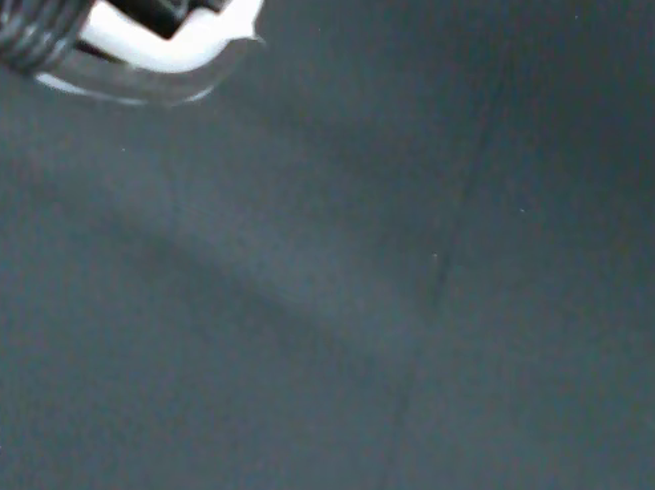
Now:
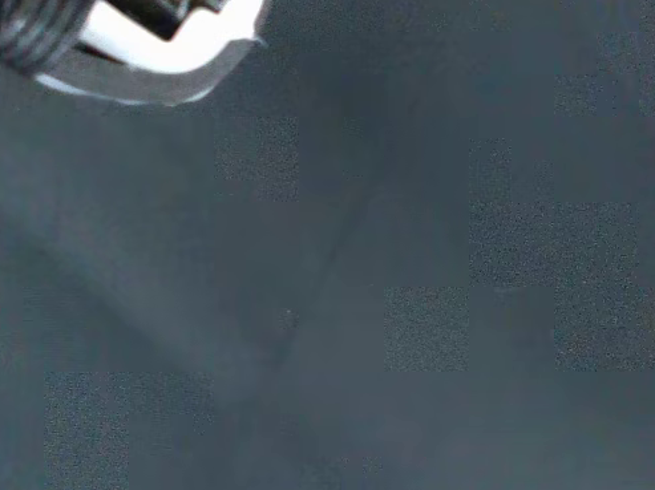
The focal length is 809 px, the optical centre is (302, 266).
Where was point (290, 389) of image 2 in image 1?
[457, 334]
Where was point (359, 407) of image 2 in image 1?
[540, 339]
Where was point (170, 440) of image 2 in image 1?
[340, 405]
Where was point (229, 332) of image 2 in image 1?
[376, 286]
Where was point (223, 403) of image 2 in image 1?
[387, 359]
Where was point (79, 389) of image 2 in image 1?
[235, 369]
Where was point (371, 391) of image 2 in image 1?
[549, 320]
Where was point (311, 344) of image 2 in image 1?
[469, 283]
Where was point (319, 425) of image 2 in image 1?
[499, 366]
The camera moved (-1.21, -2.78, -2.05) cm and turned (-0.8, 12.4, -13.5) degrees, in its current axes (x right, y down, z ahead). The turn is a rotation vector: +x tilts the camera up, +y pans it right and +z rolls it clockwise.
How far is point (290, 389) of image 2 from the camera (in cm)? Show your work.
Match in image 1: (457, 334)
Lens distortion: small
Without the rotation = (457, 334) rotated by (0.8, -12.4, 13.5) degrees = (263, 335)
Parallax in y = 335 − 389 = -54 px
Pixels from centre = 335 − 266 = 69 px
Depth = (focal length × move down − pixels from centre × move ahead) ÷ parallax = (809 × (-2.78) − 69 × (-2.05)) ÷ (-54) = (-2249.02 − (-141.45)) ÷ (-54) = -2107.57 ÷ (-54) = 39.0 cm
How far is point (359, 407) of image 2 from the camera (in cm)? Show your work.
Match in image 1: (540, 339)
Lens distortion: small
Without the rotation = (540, 339) rotated by (0.8, -12.4, 13.5) degrees = (339, 357)
Parallax in y = 357 − 407 = -50 px
Pixels from centre = 357 − 266 = 91 px
Depth = (focal length × move down − pixels from centre × move ahead) ÷ parallax = (809 × (-2.78) − 91 × (-2.05)) ÷ (-50) = (-2249.02 − (-186.55)) ÷ (-50) = -2062.47 ÷ (-50) = 41.2 cm
